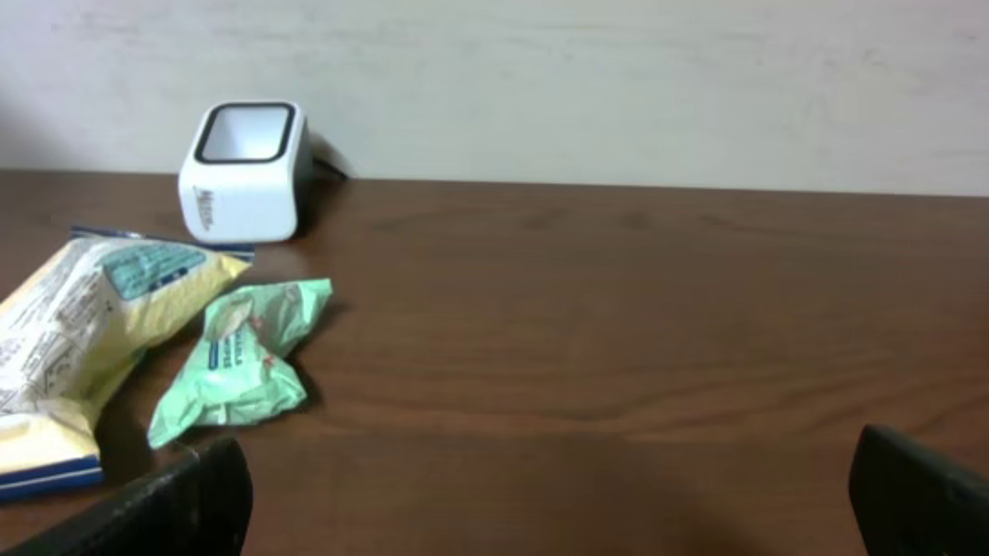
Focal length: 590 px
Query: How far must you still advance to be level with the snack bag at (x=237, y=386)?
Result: 17.8 centimetres
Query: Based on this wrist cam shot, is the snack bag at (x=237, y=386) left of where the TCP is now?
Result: Yes
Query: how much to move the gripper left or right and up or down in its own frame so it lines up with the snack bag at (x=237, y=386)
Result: Left: 15.7 centimetres, then down: 10.7 centimetres
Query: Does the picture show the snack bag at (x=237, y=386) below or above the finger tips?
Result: Above
